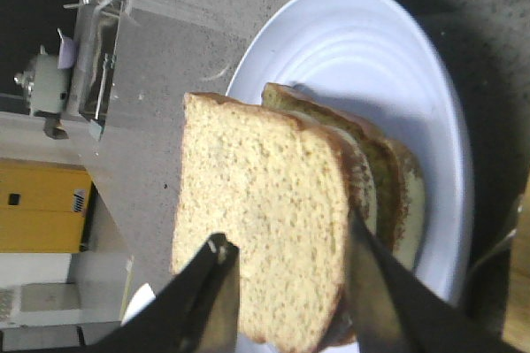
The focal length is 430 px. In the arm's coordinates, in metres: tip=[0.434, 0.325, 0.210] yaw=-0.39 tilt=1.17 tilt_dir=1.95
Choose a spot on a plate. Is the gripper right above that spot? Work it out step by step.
Plate: at (342, 41)
Where the gripper would land: (457, 271)
Gap right in the image ≈ -0.051 m
Gap up in the image ≈ 0.123 m
Image right, in the arm's axes = (cos(yaw), sin(yaw)) = (cos(-0.39), sin(-0.39)) = (0.925, -0.380)
Image up, in the arm's axes = (-sin(yaw), cos(yaw)) = (0.380, 0.925)
Move = gap right · image right + gap up · image up = -0.051 · (0.925, -0.380) + 0.123 · (0.380, 0.925) = (0.000, 0.133) m
Goal = tip + move = (0.434, 0.325) + (0.000, 0.133) = (0.434, 0.458) m
Distance to move = √(0.000² + 0.133²) = 0.133 m
Lined up (within 0.02 m)? 0.133 ≥ 0.02, so no
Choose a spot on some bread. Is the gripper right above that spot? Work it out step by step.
Bread: at (268, 175)
Where the gripper would land: (457, 271)
Gap right in the image ≈ -0.058 m
Gap up in the image ≈ 0.044 m
Image right, in the arm's axes = (cos(yaw), sin(yaw)) = (cos(-0.39), sin(-0.39)) = (0.925, -0.380)
Image up, in the arm's axes = (-sin(yaw), cos(yaw)) = (0.380, 0.925)
Move = gap right · image right + gap up · image up = -0.058 · (0.925, -0.380) + 0.044 · (0.380, 0.925) = (-0.037, 0.063) m
Goal = tip + move = (0.434, 0.325) + (-0.037, 0.063) = (0.397, 0.388) m
Distance to move = √((-0.037)² + 0.063²) = 0.073 m
Lined up (within 0.02 m)? 0.073 ≥ 0.02, so no
